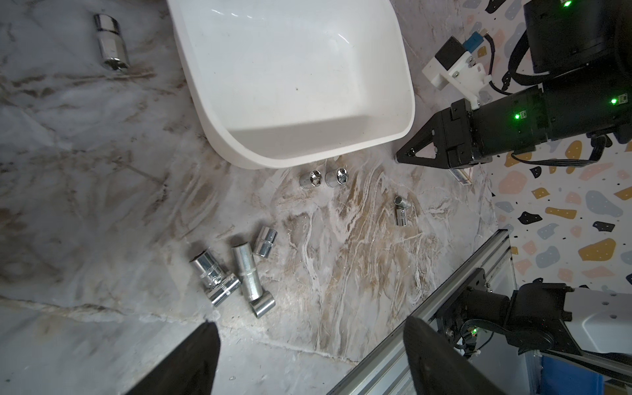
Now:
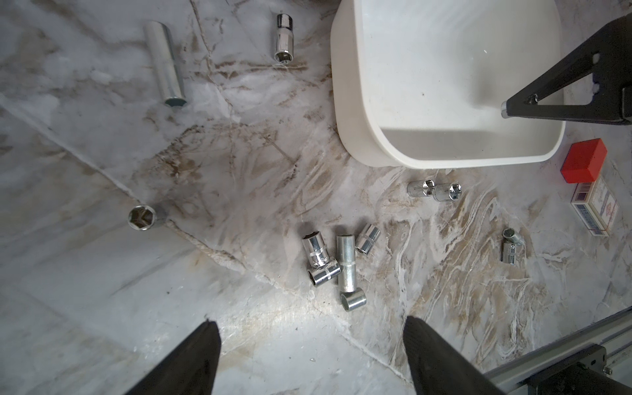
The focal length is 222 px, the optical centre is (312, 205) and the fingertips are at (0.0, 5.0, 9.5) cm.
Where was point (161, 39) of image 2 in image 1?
out of view
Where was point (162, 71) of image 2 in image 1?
out of view
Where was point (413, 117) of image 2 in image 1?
[292, 113]
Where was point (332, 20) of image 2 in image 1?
[171, 19]
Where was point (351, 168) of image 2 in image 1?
[235, 175]
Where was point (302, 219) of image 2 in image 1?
[187, 241]
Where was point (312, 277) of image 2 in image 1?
[209, 298]
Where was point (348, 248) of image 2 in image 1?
[245, 256]
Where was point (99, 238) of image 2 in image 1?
out of view
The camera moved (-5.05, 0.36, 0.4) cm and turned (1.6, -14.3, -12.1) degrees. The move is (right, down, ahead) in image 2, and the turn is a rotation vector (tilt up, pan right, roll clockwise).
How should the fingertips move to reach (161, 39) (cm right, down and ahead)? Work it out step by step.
Same point in image 1: out of view, so can't triangulate
Depth by eye ≈ 15.0 cm
Right of the camera ≈ -10.2 cm
Down from the camera ≈ -10.5 cm
Offset = (right, down, depth) - fingertips = (-10.2, -10.5, 15.0) - (0.0, 5.0, 9.5) = (-10.2, -15.5, 5.5) cm
Between the fingers? no
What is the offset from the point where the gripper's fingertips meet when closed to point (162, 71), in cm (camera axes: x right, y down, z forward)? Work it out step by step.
Same point in image 1: out of view, so can't triangulate
Depth by eye ≈ 15.1 cm
Right of the camera ≈ -10.2 cm
Down from the camera ≈ -8.5 cm
Offset = (right, down, depth) - fingertips = (-10.2, -8.5, 15.1) - (0.0, 5.0, 9.5) = (-10.2, -13.5, 5.6) cm
Between the fingers? no
